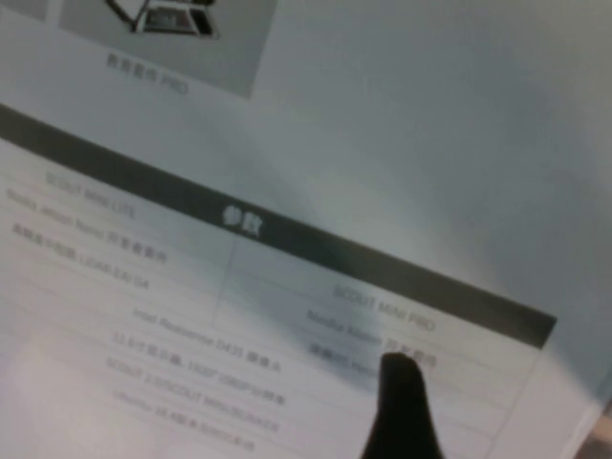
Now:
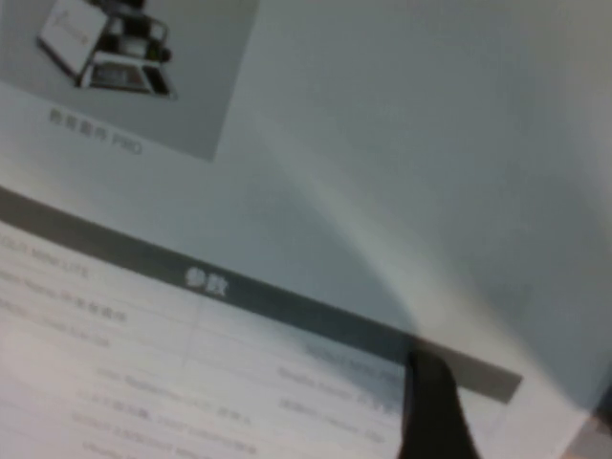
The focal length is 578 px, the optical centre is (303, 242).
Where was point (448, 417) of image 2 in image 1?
on the gripper
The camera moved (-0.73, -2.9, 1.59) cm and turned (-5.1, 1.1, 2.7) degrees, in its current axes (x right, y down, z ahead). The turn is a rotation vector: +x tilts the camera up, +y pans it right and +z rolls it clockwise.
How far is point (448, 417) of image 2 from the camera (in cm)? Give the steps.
Same point in image 1: it moves with the camera, so can't triangulate
Estimated depth ≈ 9.1 cm
